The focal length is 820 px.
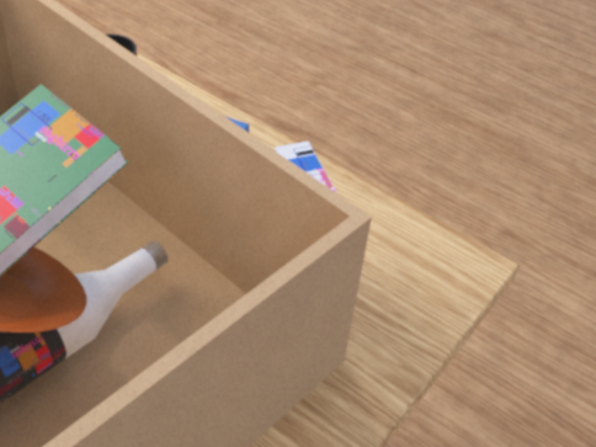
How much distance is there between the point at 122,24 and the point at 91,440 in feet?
7.58

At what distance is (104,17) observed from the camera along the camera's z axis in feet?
8.90

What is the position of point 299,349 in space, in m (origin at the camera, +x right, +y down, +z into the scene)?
(0.002, 0.117, 0.774)

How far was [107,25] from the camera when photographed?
2682mm

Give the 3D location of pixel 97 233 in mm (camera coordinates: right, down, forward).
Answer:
(-239, 12, 987)

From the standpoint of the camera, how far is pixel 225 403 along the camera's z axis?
0.71m

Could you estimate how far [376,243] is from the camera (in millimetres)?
1013

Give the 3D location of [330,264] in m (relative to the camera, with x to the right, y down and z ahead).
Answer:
(0.028, 0.035, 0.720)

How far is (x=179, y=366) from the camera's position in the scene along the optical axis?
2.007 feet

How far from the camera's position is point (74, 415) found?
32.20 inches

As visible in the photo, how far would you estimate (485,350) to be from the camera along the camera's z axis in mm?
1878

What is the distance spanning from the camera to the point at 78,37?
3.009ft

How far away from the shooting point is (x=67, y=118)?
816mm
